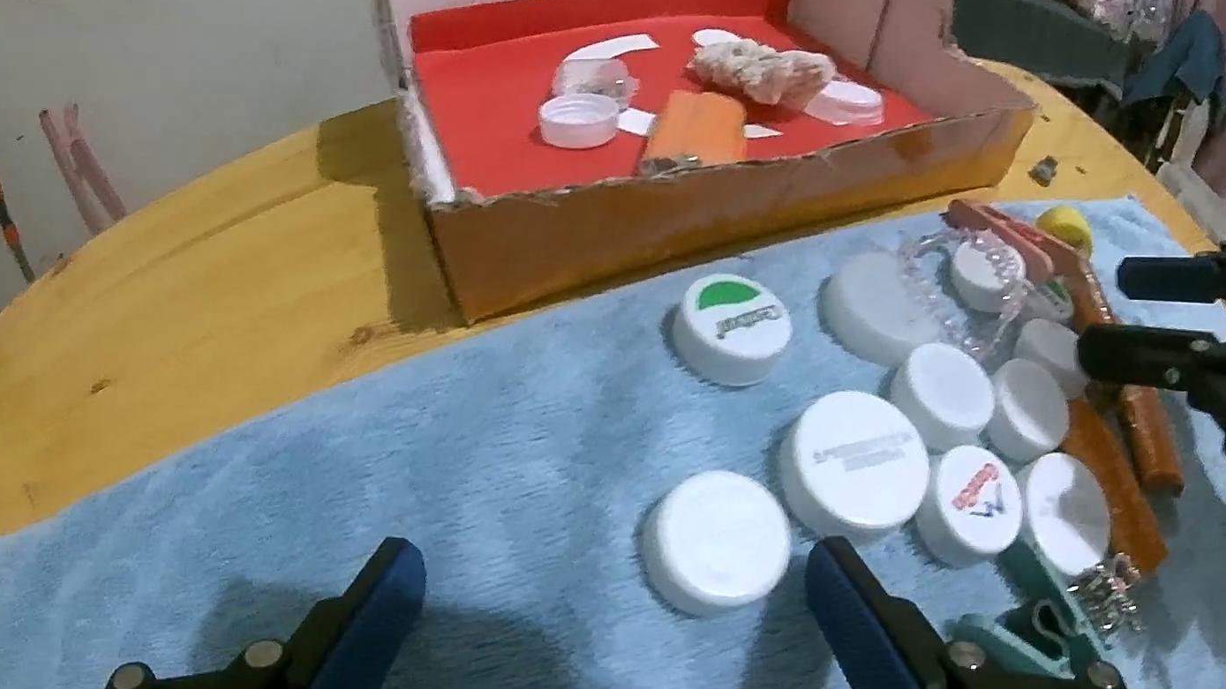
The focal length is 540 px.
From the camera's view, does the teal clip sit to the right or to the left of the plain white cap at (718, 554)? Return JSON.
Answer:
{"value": "right"}
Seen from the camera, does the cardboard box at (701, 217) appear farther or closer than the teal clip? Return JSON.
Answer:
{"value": "farther"}
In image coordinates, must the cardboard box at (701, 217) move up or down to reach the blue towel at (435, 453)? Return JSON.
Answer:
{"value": "down"}
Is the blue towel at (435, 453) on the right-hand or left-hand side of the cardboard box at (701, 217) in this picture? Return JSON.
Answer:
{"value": "left"}
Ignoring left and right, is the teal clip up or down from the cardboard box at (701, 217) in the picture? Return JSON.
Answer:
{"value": "down"}
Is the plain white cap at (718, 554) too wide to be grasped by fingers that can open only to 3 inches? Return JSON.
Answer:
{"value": false}
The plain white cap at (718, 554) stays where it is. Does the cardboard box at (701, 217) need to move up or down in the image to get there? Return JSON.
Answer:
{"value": "down"}
